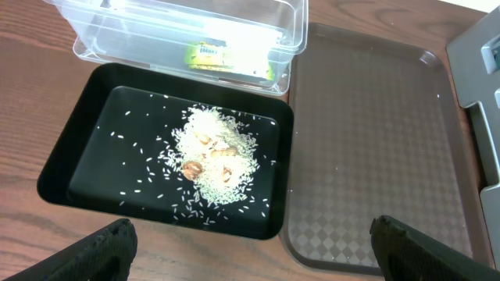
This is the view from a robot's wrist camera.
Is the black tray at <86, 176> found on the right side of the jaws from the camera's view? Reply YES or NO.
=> NO
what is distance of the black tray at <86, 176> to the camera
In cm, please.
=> 31.3 cm
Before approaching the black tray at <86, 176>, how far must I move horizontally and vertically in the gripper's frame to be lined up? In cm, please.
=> 20.6 cm left and 10.5 cm down
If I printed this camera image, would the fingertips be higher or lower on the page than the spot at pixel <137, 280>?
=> higher
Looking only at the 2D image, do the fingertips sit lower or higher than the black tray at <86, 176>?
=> lower
